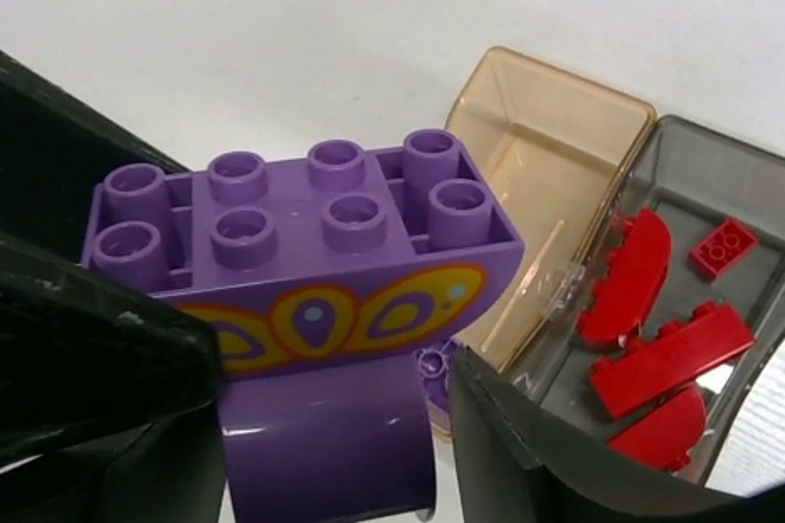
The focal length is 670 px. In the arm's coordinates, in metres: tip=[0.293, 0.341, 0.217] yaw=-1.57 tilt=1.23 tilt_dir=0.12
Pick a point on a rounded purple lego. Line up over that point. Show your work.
Rounded purple lego: at (337, 160)
Where the gripper would land: (341, 364)
Offset right in the image ~ 0.017 m
Offset up in the image ~ 0.024 m
Image right, in the arm's axes = (cos(yaw), sin(yaw)) = (cos(-1.57), sin(-1.57)) = (0.001, -1.000)
Image up, in the arm's axes = (-sin(yaw), cos(yaw)) = (1.000, 0.001)
Move = offset right * image right + offset up * image up = 0.017 * (0.001, -1.000) + 0.024 * (1.000, 0.001) = (0.024, -0.017) m
New position = tip + move = (0.293, 0.341) + (0.024, -0.017) = (0.317, 0.324) m
Distance to move = sqrt(0.024**2 + (-0.017)**2) = 0.029 m
Lined up to begin with (within 0.02 m)? 0.029 >= 0.02, so no
